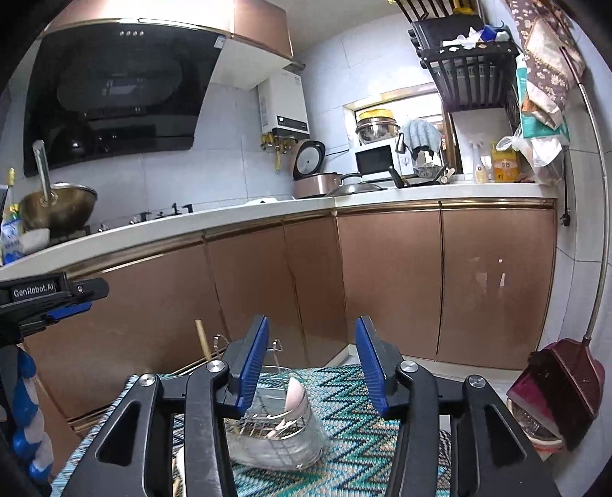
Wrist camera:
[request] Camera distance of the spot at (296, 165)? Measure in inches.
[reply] 57.9 in
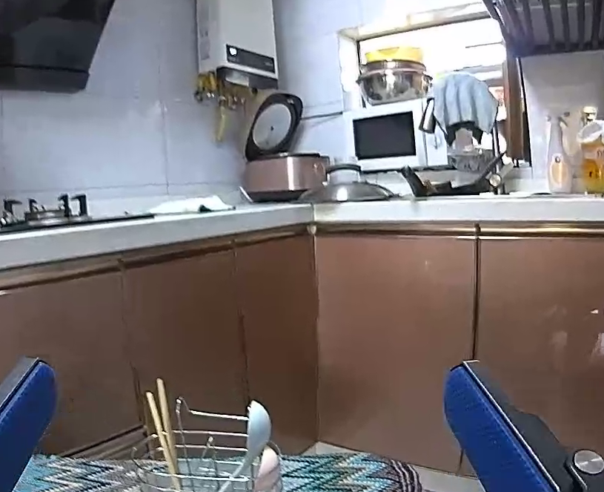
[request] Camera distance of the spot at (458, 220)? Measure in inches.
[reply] 39.9 in
